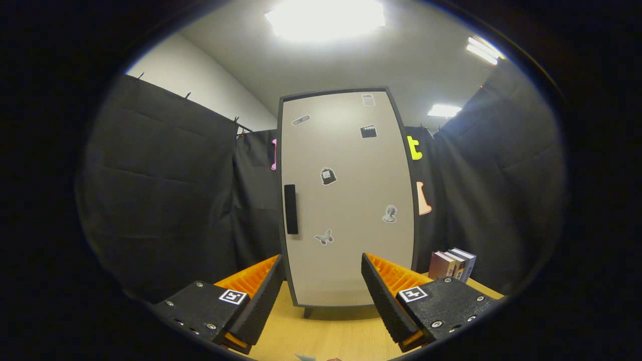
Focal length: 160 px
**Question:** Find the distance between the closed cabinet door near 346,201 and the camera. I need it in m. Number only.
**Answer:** 0.406

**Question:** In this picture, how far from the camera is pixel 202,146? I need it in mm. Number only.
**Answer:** 913

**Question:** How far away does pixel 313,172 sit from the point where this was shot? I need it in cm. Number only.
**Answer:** 42.8

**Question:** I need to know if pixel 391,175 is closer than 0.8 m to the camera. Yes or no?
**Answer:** yes

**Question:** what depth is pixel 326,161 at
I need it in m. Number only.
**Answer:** 0.426

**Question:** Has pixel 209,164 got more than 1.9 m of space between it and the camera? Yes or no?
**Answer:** no

